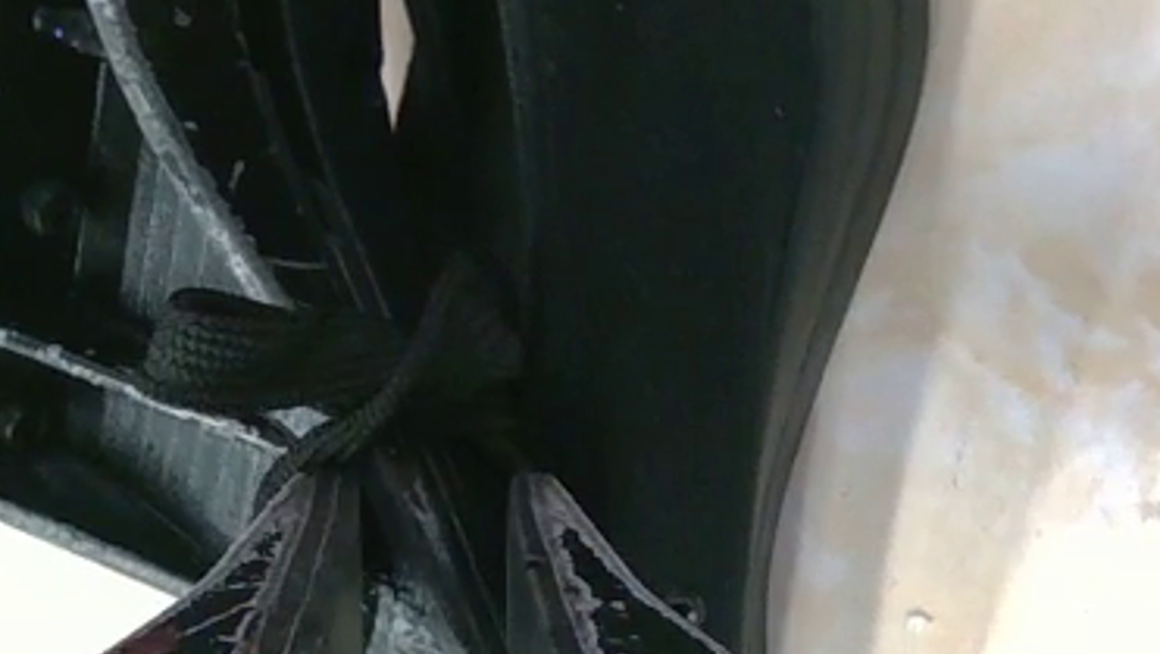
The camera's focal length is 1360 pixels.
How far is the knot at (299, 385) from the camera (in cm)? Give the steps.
Real span ≈ 4.0 cm
Edge pixels: (167, 400), (521, 362)
Span in the image = √((521 - 167)² + (400 - 362)²) = 356 px
Distance = focal length × real span / span in the image = 1360 × 4.0 / 356 = 15.3 cm
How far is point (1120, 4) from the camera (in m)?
0.16
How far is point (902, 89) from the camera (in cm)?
17.3
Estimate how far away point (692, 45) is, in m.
0.15
